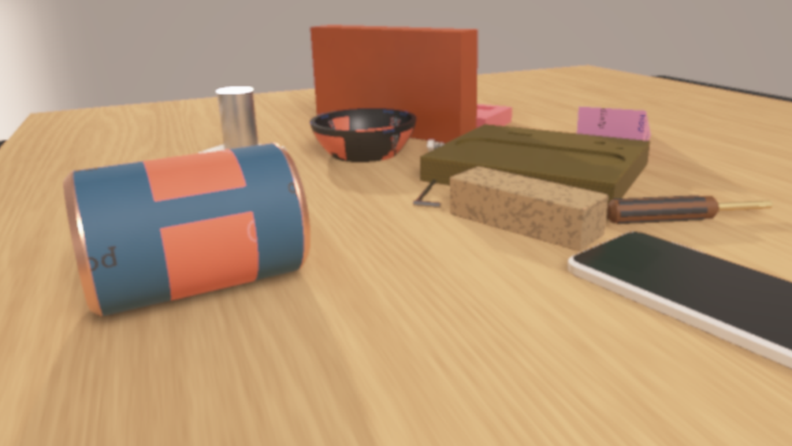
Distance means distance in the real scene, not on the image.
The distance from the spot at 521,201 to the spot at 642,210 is 8cm.
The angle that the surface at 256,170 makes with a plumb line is 56 degrees.
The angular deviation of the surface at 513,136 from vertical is 88 degrees.
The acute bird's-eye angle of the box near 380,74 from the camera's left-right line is 36 degrees.
